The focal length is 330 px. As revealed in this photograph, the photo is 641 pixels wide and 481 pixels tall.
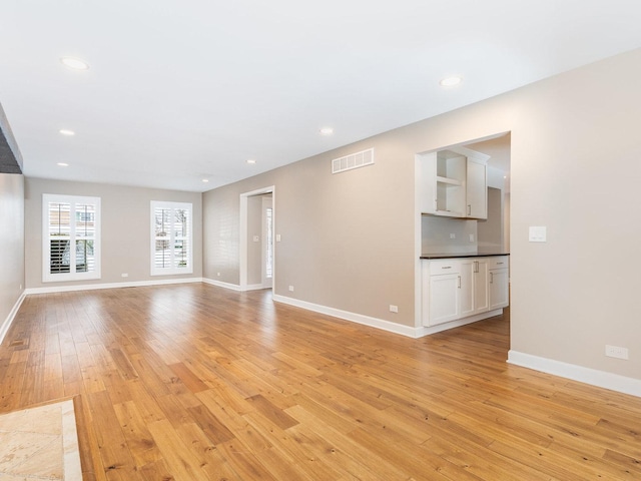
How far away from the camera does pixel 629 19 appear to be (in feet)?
7.04

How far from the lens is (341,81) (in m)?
2.98

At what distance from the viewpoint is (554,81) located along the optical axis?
2869mm

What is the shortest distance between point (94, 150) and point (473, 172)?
5.97 m

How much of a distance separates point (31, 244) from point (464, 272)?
29.0ft

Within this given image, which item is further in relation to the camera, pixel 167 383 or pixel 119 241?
pixel 119 241

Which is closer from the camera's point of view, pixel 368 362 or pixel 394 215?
pixel 368 362

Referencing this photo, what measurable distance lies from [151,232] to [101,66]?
6.87 meters

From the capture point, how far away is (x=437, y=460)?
173 centimetres

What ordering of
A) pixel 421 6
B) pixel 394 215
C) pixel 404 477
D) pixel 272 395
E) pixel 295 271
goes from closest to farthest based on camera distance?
pixel 404 477, pixel 421 6, pixel 272 395, pixel 394 215, pixel 295 271

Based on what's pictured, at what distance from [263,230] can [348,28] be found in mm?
6271

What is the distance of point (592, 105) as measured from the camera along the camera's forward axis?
2676 millimetres

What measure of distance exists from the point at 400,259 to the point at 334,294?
1390 millimetres

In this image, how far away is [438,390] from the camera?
255cm

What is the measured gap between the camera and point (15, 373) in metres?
2.89

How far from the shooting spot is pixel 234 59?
8.56ft

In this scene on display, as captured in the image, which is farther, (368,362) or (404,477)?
(368,362)

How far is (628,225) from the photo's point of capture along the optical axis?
8.20 ft

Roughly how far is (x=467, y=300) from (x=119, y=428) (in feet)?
13.3

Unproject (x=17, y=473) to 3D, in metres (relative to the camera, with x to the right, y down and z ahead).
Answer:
(-1.51, 1.16, 1.65)

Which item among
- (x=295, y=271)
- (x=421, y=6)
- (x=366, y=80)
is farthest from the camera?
(x=295, y=271)

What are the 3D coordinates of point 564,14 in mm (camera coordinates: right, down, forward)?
(1549, -1434, 2102)

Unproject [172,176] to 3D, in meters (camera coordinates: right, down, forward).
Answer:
(-3.26, -1.40, 7.30)
